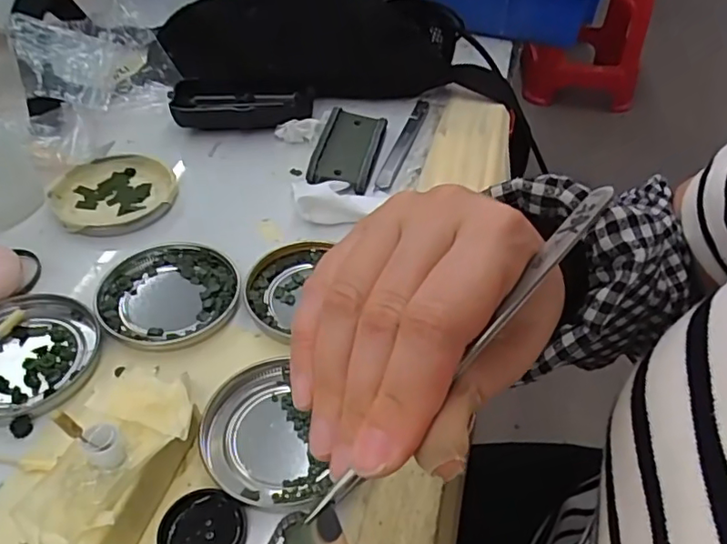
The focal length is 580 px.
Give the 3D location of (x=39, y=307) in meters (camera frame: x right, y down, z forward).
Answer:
(-0.184, 0.020, 0.335)

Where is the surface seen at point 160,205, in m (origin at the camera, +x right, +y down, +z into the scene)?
(-0.136, -0.045, 0.392)

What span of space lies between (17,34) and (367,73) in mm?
286

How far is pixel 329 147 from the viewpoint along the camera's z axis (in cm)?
43.2

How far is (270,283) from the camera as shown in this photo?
354 mm

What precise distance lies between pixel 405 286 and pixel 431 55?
0.393 metres

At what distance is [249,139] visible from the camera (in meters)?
0.472

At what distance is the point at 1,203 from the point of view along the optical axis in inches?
14.92

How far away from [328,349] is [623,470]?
12.2 centimetres

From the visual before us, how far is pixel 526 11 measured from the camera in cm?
57.8

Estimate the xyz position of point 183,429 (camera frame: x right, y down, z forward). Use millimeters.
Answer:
(-77, 67, 247)

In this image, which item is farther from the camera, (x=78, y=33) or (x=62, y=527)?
(x=78, y=33)

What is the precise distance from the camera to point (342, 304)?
0.170 metres

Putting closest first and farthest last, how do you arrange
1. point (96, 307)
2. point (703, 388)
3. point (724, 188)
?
point (703, 388) < point (724, 188) < point (96, 307)

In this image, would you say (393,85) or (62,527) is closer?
(62,527)

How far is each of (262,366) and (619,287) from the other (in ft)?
0.583

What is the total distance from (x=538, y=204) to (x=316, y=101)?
314 millimetres

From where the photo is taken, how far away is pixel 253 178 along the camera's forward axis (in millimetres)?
438

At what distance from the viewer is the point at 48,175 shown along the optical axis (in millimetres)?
421

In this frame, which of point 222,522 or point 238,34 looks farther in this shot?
point 238,34

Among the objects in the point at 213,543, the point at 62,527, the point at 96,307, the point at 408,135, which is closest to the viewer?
the point at 62,527

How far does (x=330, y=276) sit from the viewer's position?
0.188 m

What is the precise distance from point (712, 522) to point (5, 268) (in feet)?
1.179
